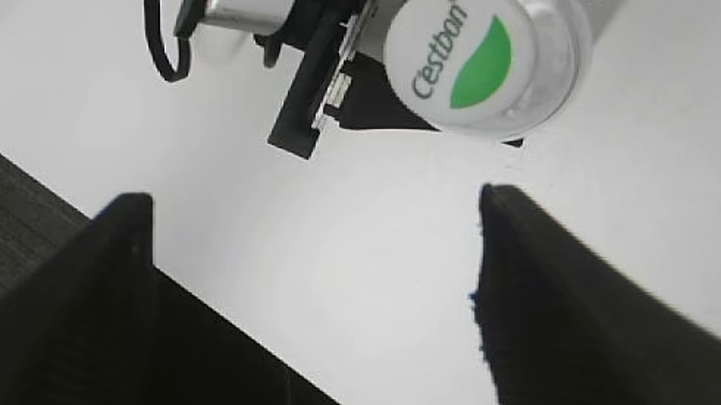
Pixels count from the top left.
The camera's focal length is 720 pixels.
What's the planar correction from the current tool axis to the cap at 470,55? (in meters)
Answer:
right by 0.032 m, up by 0.021 m
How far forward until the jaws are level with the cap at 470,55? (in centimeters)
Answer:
3.5 cm
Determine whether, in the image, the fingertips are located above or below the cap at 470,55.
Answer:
below
